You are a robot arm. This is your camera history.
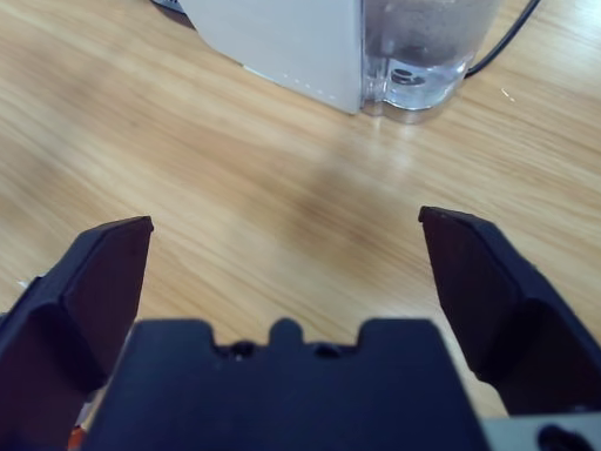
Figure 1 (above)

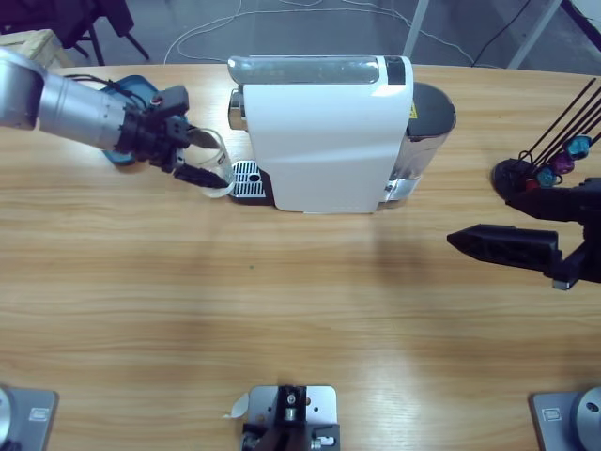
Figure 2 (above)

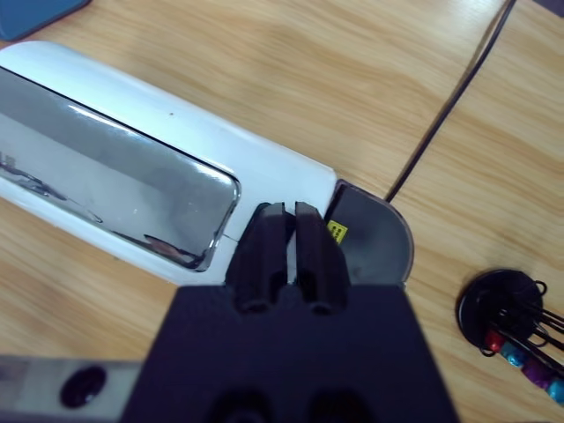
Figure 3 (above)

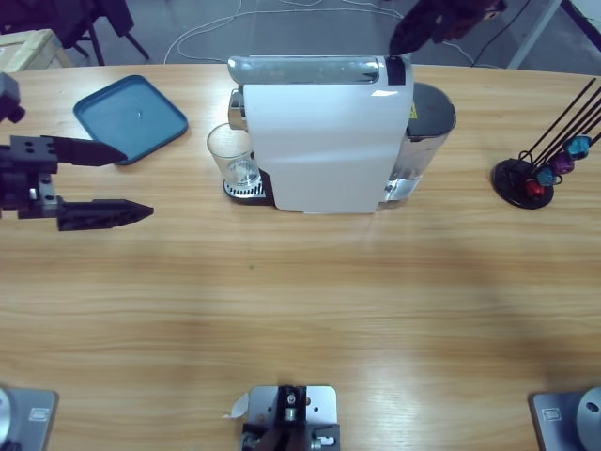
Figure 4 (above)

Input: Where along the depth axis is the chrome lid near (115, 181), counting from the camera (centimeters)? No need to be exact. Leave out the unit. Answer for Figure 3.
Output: 12
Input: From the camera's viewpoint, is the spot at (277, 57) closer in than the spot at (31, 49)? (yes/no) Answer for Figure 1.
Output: yes
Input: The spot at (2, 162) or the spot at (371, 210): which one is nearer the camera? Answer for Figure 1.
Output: spot at (371, 210)
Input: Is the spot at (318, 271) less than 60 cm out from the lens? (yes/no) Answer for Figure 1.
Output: yes
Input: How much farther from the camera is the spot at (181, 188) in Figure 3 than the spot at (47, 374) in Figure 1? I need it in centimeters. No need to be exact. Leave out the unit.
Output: 5
